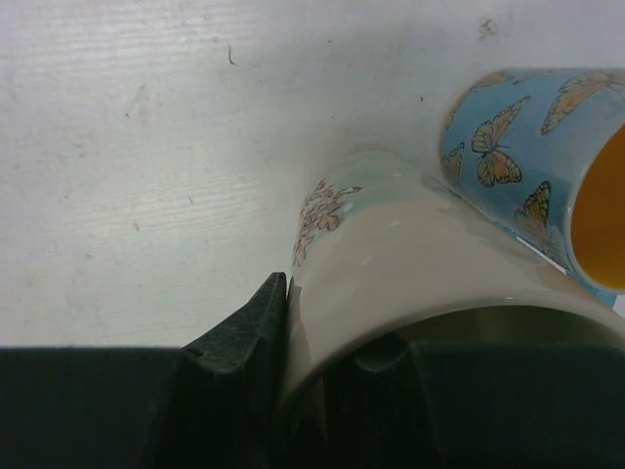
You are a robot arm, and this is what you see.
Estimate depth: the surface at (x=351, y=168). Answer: Estimated at 0.188 metres.
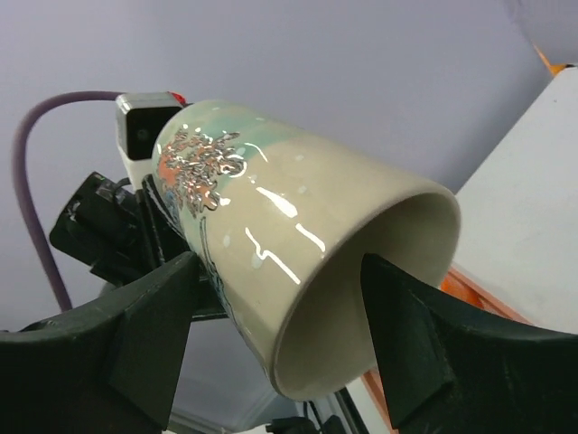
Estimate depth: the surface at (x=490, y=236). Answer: Estimated at 0.573 metres.
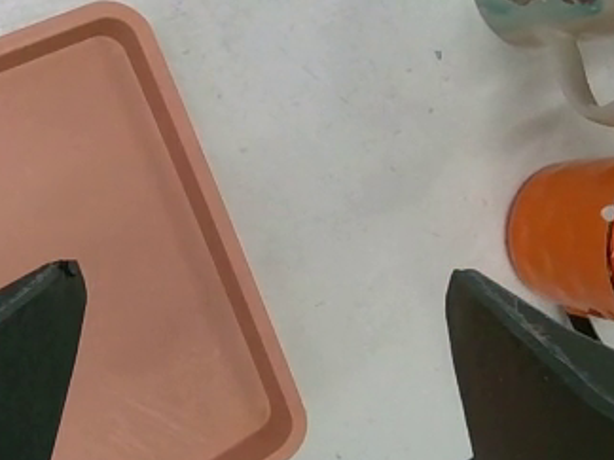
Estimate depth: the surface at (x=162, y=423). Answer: Estimated at 0.353 metres.
